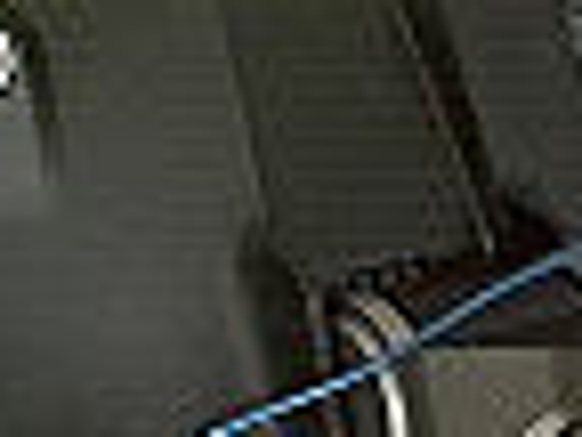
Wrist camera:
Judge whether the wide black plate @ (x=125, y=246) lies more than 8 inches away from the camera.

Yes

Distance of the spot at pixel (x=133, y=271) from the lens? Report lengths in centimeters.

About 44.3 centimeters

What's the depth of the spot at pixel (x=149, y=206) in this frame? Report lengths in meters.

About 0.454 meters

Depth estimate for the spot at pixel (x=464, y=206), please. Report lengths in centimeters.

About 57.2 centimeters

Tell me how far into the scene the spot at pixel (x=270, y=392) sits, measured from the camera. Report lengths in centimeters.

About 44.5 centimeters

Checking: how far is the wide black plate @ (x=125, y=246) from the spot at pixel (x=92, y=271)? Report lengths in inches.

About 0.9 inches

